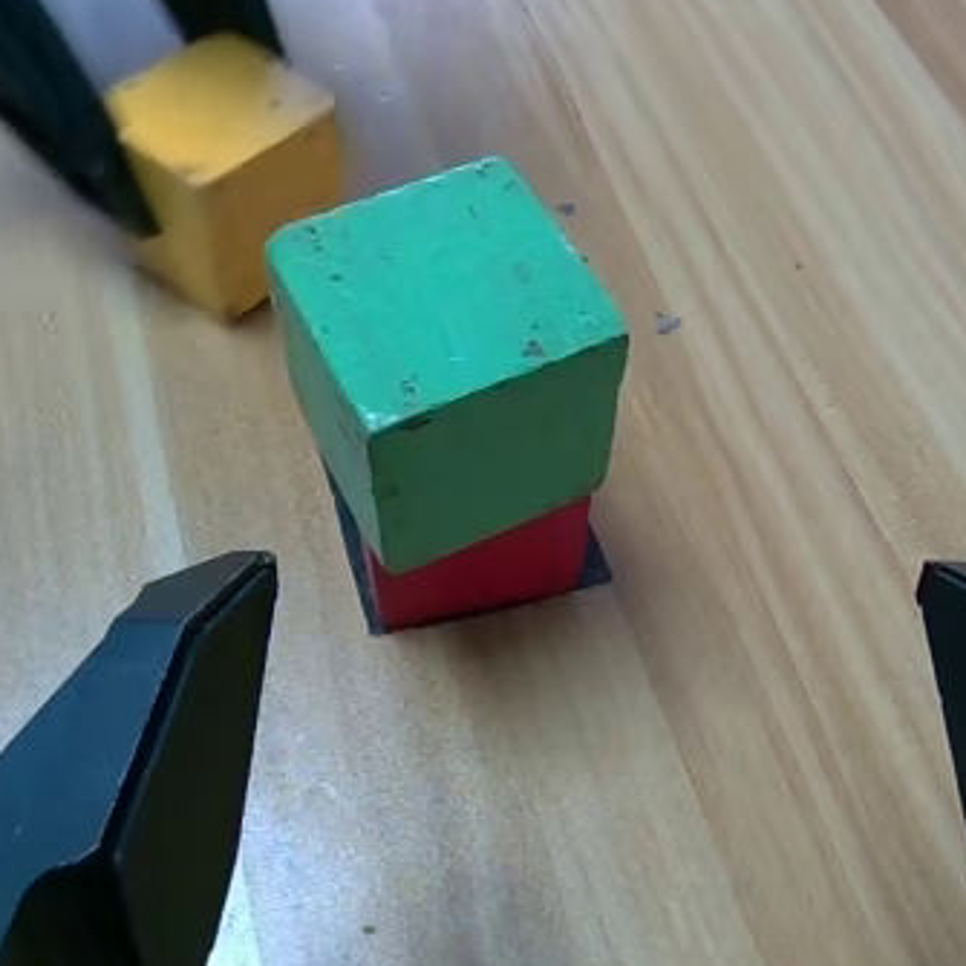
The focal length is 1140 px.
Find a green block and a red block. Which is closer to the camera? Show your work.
Green block: at (448, 356), depth ≈ 15.4 cm
Red block: at (477, 575), depth ≈ 20.9 cm
Depths: 15.4 < 20.9
Closer: green block
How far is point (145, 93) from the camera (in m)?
0.238
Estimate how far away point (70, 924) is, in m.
0.080
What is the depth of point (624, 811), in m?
0.202
